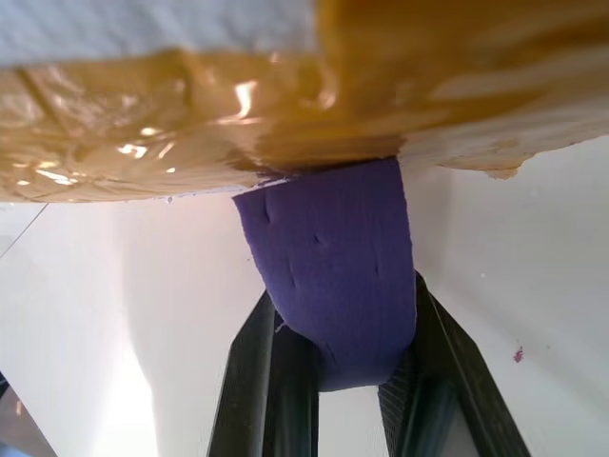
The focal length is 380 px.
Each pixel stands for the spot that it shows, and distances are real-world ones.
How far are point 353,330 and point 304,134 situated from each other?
0.03 m

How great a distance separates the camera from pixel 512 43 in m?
0.04

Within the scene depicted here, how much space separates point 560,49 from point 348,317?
0.05 metres

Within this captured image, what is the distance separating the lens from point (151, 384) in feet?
0.75

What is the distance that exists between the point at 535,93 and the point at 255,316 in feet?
0.18

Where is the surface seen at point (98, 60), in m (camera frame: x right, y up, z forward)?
(-0.023, 0.019, 0.041)

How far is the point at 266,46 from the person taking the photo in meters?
0.04

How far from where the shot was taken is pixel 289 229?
0.195 ft

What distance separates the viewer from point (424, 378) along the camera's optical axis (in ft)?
0.20

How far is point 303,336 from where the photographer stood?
6.5 centimetres

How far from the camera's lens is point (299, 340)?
0.212 ft

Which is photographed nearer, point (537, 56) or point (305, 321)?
point (537, 56)

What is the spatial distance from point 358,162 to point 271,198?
0.01 meters

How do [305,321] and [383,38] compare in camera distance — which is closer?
[383,38]

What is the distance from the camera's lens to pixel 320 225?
5.8 centimetres

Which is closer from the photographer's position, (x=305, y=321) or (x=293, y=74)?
(x=293, y=74)

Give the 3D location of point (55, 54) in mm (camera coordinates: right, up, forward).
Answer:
(-27, 19, 40)

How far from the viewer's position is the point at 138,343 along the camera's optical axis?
0.23 meters

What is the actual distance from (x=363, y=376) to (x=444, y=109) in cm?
4.7

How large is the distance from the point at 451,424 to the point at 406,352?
1.3 cm

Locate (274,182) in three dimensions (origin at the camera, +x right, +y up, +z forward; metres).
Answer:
(-0.005, 0.008, 0.062)
